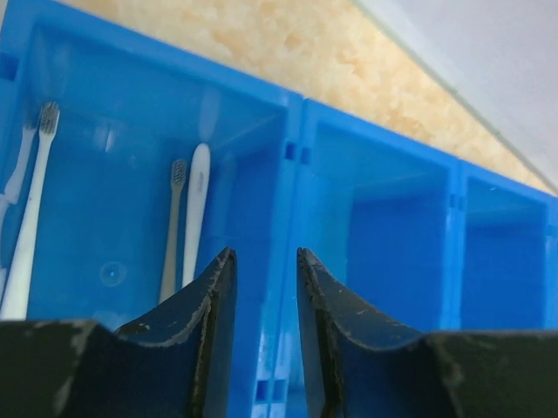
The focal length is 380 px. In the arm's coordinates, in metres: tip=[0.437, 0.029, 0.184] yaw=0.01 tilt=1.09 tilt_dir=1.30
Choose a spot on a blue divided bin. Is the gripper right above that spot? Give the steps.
Blue divided bin: at (148, 99)
Where the gripper would land: (168, 261)
Offset right in the picture ≈ -0.032 m
Offset up in the picture ≈ 0.096 m
Picture right, in the arm's axes = (cos(yaw), sin(yaw)) = (cos(0.01), sin(0.01)) = (1.000, 0.010)
Picture up, in the arm's axes = (-sin(yaw), cos(yaw)) = (-0.010, 1.000)
Move = offset right × picture right + offset up × picture up = -0.032 × (1.000, 0.010) + 0.096 × (-0.010, 1.000) = (-0.033, 0.096) m
Target = tip + move = (0.437, 0.029) + (-0.033, 0.096) = (0.404, 0.125) m
Length of the move = √((-0.033)² + 0.096²) = 0.102 m
Lined up (within 0.02 m)? 0.102 ≥ 0.02, so no
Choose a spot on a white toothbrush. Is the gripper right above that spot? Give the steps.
White toothbrush: at (15, 300)
Where the gripper would land: (168, 261)
Offset right in the picture ≈ -0.096 m
Offset up in the picture ≈ -0.026 m
Picture right, in the arm's axes = (cos(yaw), sin(yaw)) = (cos(0.01), sin(0.01)) = (1.000, 0.010)
Picture up, in the arm's axes = (-sin(yaw), cos(yaw)) = (-0.010, 1.000)
Move = offset right × picture right + offset up × picture up = -0.096 × (1.000, 0.010) + (-0.026) × (-0.010, 1.000) = (-0.096, -0.027) m
Target = tip + move = (0.437, 0.029) + (-0.096, -0.027) = (0.341, 0.002) m
Length of the move = √((-0.096)² + (-0.027)²) = 0.100 m
Lined up (within 0.02 m)? 0.100 ≥ 0.02, so no
